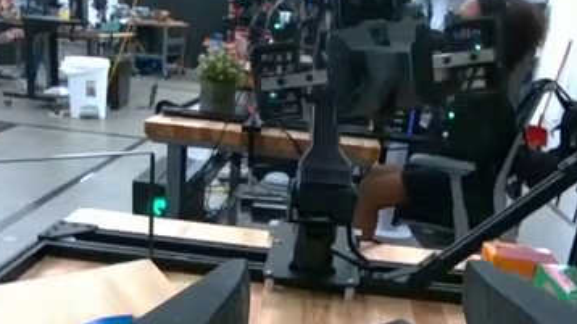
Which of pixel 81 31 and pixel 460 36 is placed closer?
pixel 460 36

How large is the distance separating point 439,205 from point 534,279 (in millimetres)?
1661

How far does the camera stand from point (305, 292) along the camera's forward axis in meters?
0.695

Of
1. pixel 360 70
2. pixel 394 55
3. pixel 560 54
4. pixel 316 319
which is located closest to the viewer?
pixel 394 55

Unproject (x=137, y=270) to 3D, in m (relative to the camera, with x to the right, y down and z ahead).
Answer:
(-0.173, 0.125, 0.605)

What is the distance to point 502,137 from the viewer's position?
77.03 inches

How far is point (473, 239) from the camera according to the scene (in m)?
0.675

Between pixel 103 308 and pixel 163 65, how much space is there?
5.010 metres

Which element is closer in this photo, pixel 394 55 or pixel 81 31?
pixel 394 55

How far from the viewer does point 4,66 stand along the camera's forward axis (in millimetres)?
5730

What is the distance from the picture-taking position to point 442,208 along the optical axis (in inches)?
85.39

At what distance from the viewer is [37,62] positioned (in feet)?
18.040

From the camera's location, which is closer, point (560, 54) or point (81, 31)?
point (560, 54)

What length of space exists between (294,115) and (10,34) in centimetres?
579.2

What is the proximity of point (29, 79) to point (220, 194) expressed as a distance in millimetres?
4016

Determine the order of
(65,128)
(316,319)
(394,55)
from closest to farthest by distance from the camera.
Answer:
(394,55), (316,319), (65,128)

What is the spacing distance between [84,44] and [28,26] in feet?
1.754

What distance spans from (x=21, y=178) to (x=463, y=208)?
307.1cm

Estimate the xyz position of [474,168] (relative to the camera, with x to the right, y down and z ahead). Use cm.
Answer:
(72.4, 2.6, 199.2)

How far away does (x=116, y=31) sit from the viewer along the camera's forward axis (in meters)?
5.262

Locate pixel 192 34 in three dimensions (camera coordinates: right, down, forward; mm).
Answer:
(-926, -1233, 5227)

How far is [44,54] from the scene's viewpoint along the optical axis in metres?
5.508

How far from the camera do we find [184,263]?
715 mm
